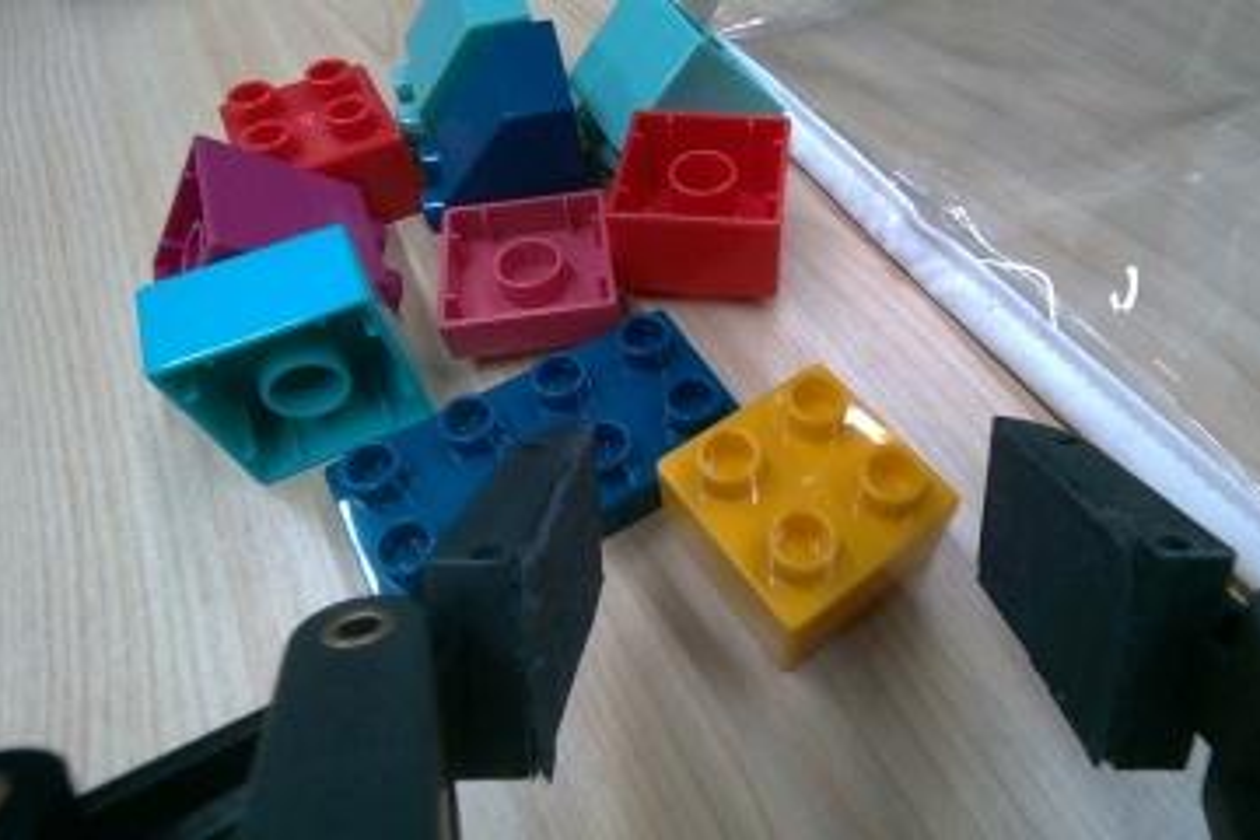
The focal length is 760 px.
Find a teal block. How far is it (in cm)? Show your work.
Position in the image: (274, 358)
Edge pixels: (173, 401), (384, 308)
Size in the image = √((384 - 173)² + (401 - 308)²) = 231 px
Physical size ≈ 3.3 cm
Depth = focal length · physical size / size in the image = 760 · 3.3 / 231 = 10.9 cm
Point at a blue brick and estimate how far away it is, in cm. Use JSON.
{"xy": [502, 155], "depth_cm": 14.4}
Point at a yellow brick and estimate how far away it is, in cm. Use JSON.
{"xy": [810, 505], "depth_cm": 10.6}
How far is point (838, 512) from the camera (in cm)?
10.7
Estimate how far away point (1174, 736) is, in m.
0.07
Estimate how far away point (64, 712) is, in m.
0.11
